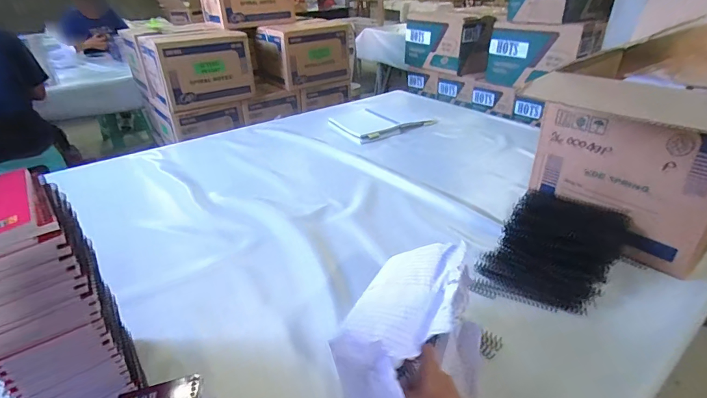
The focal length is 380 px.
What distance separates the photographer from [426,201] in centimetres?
83.0

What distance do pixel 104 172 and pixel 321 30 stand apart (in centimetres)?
121.0

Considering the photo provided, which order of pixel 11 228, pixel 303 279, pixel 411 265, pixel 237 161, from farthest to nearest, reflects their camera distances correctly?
pixel 237 161
pixel 303 279
pixel 411 265
pixel 11 228

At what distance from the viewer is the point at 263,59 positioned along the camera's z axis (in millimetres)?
1941

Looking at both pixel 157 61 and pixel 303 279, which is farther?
pixel 157 61

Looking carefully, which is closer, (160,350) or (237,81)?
(160,350)

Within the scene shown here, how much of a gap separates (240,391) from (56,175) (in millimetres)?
878

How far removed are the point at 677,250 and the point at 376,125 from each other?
80.4cm

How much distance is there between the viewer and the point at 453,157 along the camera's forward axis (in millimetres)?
1106

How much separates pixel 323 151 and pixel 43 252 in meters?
0.810

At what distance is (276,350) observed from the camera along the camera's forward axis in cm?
51.9

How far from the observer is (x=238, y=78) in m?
1.699

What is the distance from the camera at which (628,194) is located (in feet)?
2.014

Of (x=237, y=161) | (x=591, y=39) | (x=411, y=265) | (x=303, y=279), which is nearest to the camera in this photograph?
(x=411, y=265)

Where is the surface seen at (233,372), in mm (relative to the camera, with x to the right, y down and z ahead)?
(-156, 226, 497)

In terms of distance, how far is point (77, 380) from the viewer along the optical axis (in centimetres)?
39.0

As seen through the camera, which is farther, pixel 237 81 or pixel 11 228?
pixel 237 81

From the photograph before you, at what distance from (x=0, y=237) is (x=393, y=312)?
13.85 inches

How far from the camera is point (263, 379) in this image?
0.484 m

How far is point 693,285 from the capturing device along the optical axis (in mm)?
578

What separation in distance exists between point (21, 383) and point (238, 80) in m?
1.530

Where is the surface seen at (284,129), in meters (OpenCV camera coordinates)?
(-0.218, -0.222, 1.211)

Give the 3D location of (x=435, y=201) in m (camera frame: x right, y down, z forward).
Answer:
(0.178, 0.006, 0.825)
